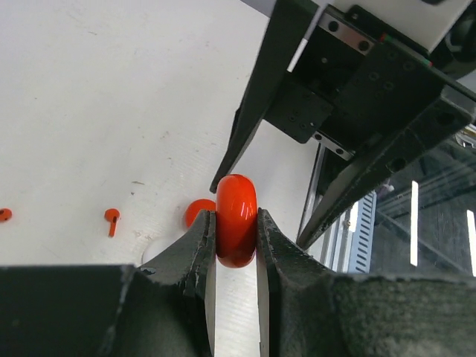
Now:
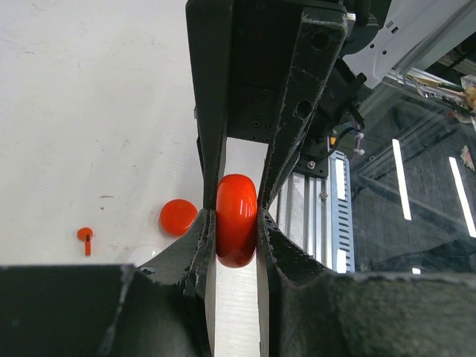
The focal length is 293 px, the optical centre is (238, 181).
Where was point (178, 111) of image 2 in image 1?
[219, 114]
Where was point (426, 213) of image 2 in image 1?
[445, 262]
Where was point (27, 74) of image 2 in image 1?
[87, 52]
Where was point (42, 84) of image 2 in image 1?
[98, 64]
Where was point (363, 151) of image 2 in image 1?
[392, 187]
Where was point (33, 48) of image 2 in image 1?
[96, 29]
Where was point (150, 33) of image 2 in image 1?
[206, 35]
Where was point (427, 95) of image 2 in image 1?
[464, 144]
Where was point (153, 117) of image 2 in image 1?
[195, 115]
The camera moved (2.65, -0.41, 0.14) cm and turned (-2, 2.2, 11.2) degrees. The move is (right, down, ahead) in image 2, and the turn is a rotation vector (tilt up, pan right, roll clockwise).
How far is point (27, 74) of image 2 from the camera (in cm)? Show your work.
Same point in image 1: (87, 52)
Lens distortion: small
With the camera's turn undone = (87, 52) rotated by (2, -2.2, -11.2) degrees = (46, 71)
Parallax in x = 46 − 27 = 19 px
Pixels from centre = 46 − 238 = -192 px
Depth = (focal length × move right − pixels from centre × move ahead) / parallax = (293 × 2.65 − (-192) × 0.14) / 19 = (776.45 − (-26.88)) / 19 = 803.33 / 19 = 42.3 cm
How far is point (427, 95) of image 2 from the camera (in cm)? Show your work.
Same point in image 1: (464, 144)
Lens distortion: small
With the camera's turn undone = (464, 144) rotated by (2, -2.2, -11.2) degrees = (436, 93)
Parallax in x = 436 − 427 = 9 px, too small to triangulate
Depth ≈ 72.2 cm
